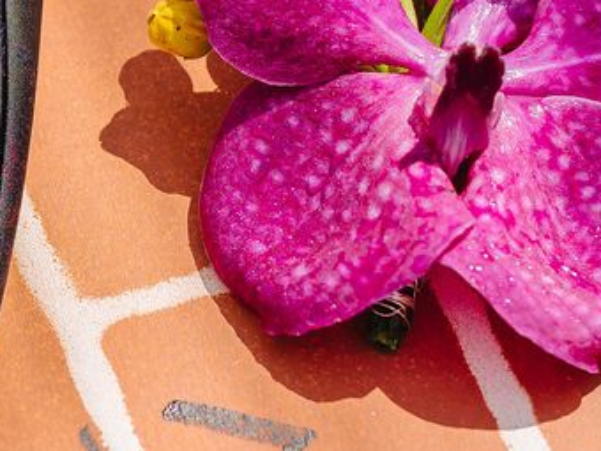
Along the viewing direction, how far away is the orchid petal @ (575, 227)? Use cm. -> 29.7 cm
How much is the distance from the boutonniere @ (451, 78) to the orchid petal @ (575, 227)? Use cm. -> 2.7 cm
